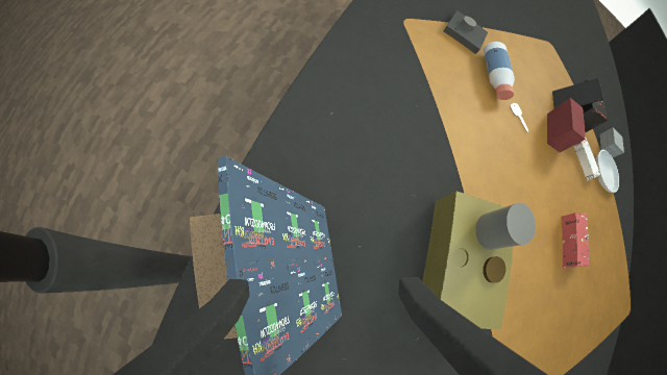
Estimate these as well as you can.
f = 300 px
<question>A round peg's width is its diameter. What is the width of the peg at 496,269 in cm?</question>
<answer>3.1</answer>
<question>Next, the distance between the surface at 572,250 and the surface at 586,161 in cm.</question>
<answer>19.4</answer>
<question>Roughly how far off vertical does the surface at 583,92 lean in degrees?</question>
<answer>24</answer>
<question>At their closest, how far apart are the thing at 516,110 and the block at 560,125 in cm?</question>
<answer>5.3</answer>
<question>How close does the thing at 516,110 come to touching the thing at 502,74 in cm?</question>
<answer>1.9</answer>
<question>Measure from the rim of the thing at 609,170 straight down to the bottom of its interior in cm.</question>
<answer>1.2</answer>
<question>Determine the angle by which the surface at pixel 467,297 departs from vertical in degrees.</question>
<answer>90</answer>
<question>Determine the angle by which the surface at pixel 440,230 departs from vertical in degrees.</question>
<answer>0</answer>
